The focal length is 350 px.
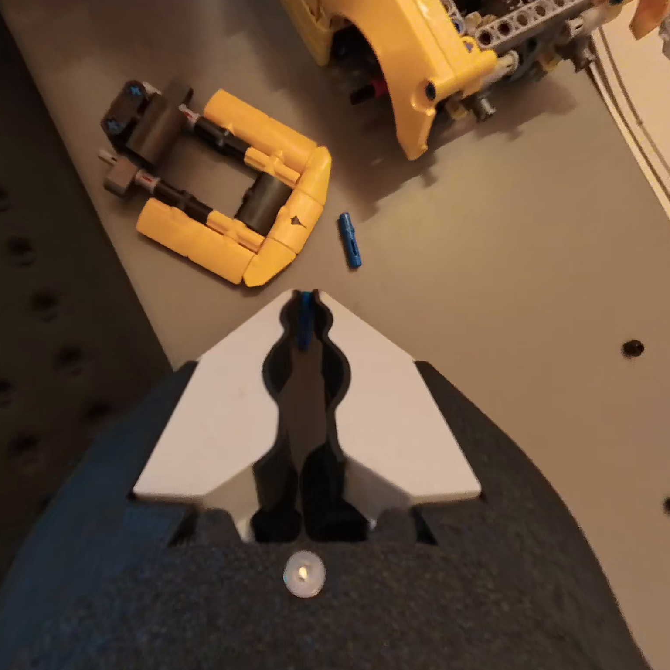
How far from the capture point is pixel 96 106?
0.466 feet

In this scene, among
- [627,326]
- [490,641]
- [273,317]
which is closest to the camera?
[490,641]

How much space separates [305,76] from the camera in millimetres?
158

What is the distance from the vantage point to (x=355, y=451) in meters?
0.072

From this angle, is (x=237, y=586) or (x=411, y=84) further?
(x=411, y=84)

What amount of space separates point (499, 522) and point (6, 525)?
0.146 meters

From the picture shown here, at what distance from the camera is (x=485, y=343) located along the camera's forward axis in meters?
0.166

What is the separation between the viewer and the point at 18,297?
0.377 feet

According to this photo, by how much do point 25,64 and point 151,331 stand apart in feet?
0.404

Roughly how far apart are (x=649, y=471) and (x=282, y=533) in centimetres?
17.2

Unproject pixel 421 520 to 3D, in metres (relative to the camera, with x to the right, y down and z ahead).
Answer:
(0.014, 0.032, 0.062)

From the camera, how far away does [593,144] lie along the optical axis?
179 millimetres

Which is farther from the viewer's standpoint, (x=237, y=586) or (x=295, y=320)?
(x=295, y=320)

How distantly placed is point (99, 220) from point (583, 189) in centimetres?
22.1

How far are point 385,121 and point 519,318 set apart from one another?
110 mm

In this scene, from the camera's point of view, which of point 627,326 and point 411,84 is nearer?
point 411,84

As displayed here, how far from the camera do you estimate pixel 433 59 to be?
0.380 ft

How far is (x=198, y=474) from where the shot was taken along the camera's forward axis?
0.065 m

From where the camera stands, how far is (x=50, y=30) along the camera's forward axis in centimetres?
14.0

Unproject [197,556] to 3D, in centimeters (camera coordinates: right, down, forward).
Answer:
(-2.0, 3.2, 5.0)

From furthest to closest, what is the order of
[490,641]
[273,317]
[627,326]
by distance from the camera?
[627,326], [273,317], [490,641]

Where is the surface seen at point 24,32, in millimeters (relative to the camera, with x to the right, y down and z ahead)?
(-132, -129, 138)

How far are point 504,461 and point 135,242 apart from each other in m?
0.152
